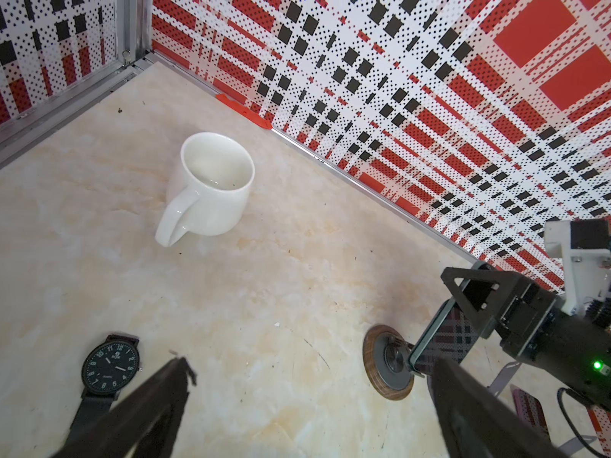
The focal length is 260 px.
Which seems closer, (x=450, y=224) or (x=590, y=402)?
(x=590, y=402)

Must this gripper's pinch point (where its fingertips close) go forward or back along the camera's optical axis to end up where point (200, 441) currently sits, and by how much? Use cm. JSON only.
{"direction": "forward", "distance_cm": 14.2}

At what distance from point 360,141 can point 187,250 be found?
40.6cm

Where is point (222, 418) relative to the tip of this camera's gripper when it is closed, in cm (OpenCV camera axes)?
(-8.2, 12.4, 15.8)

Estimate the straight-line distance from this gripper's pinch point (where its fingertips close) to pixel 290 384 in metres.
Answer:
0.236

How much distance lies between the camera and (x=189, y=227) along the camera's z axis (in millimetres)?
307

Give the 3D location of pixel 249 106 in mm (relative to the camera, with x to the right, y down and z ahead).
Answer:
(-115, -237, 528)

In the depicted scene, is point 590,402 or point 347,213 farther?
point 347,213

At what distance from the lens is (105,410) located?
0.214 m

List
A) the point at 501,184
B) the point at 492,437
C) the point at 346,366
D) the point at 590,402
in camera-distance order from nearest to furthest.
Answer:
the point at 492,437, the point at 590,402, the point at 346,366, the point at 501,184

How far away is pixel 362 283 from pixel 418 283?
147 mm

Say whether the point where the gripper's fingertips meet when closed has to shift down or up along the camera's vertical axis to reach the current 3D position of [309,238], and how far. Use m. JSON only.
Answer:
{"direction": "up", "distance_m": 0.035}

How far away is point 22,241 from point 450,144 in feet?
2.108

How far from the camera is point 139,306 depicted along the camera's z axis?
26.2cm

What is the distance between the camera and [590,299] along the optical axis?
0.227 meters

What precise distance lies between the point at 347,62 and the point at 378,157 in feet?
0.651

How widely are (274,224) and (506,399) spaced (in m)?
0.521

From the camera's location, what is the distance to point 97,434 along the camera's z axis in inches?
2.44

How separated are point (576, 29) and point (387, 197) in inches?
15.19

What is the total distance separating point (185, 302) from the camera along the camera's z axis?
0.933 ft

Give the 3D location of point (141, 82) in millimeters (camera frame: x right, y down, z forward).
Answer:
(-253, -211, 396)

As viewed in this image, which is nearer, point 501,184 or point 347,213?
point 347,213

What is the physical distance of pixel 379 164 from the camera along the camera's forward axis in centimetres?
58.5

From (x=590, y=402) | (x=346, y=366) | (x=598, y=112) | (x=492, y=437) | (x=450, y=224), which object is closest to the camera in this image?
(x=492, y=437)

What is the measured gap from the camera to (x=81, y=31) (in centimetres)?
36.3

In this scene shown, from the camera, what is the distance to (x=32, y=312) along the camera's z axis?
22.3 centimetres

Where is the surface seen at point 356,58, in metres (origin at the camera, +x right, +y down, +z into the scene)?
(0.086, -0.271, 0.433)
